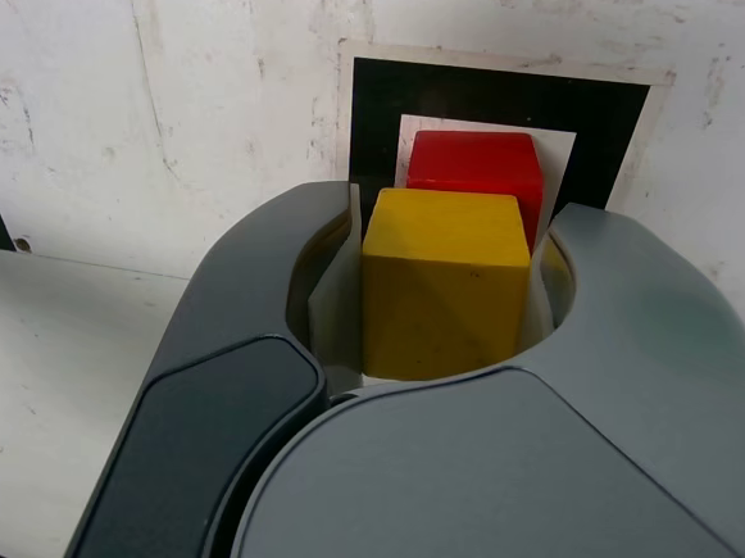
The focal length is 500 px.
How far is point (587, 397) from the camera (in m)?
0.06
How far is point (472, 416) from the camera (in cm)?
6.0
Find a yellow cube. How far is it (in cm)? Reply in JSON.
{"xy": [468, 285], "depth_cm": 11.1}
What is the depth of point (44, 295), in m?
0.27
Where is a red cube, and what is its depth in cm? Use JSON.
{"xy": [494, 163], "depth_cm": 15.4}
